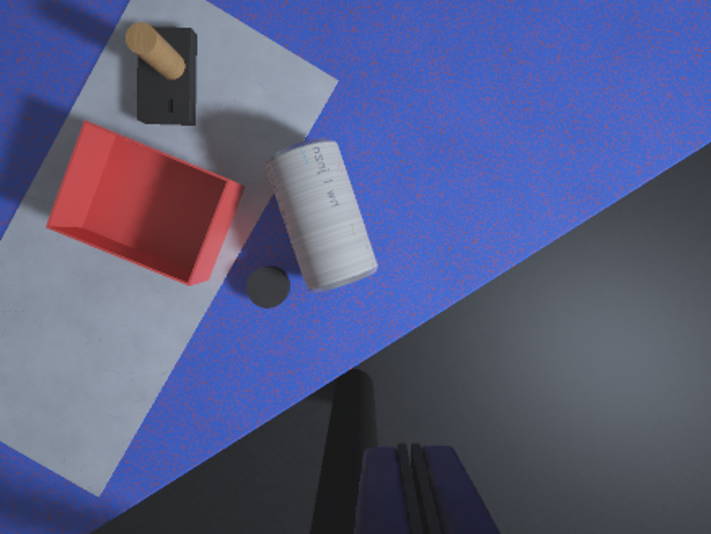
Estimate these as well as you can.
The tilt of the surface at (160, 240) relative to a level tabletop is 0 deg.
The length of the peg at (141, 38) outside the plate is 2.3 in.
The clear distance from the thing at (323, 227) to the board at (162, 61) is 3.4 in.
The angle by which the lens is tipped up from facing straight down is 4 deg.
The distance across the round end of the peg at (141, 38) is 1.0 in.
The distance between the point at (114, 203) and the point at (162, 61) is 5.6 in.
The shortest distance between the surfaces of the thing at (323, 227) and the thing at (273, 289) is 0.8 in.
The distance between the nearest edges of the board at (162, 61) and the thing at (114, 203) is 0.7 in.
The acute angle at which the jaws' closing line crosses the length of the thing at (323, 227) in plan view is 73 deg.
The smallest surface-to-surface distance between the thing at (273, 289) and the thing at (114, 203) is 1.5 in.
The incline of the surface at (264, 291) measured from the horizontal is 0 deg.
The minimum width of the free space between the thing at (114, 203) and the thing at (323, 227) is 1.2 in.
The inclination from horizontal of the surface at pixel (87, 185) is 90 deg.
